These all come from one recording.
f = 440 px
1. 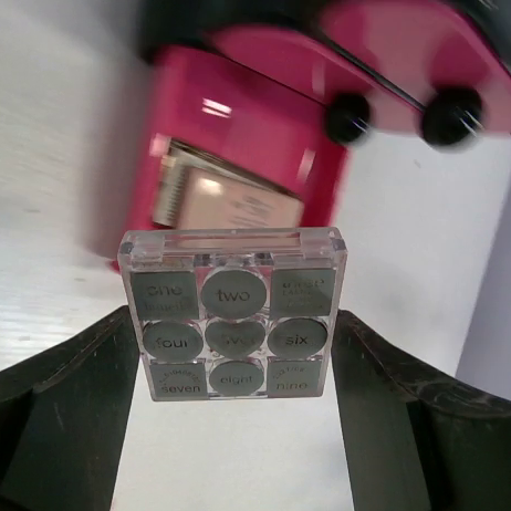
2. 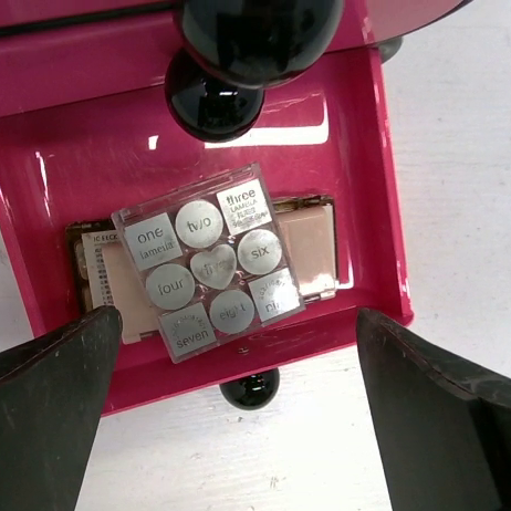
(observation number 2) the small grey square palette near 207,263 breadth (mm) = 63
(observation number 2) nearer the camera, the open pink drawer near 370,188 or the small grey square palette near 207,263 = small grey square palette
